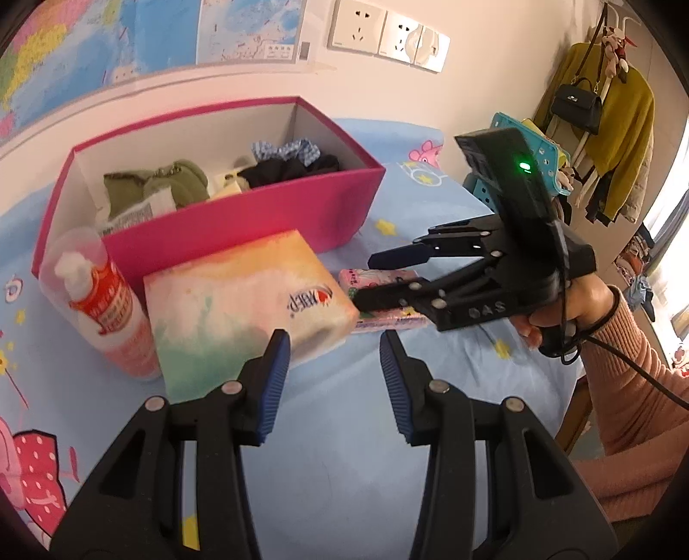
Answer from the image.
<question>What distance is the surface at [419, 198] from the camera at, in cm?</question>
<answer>37.1 cm</answer>
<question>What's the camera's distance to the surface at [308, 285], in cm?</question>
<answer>16.8 cm</answer>
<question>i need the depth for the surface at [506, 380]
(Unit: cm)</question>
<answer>20.3 cm</answer>
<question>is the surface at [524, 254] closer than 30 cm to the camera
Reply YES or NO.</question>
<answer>YES</answer>
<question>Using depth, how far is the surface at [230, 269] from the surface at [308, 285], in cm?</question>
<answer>5.2 cm</answer>
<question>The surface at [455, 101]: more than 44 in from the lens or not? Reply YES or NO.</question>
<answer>NO</answer>
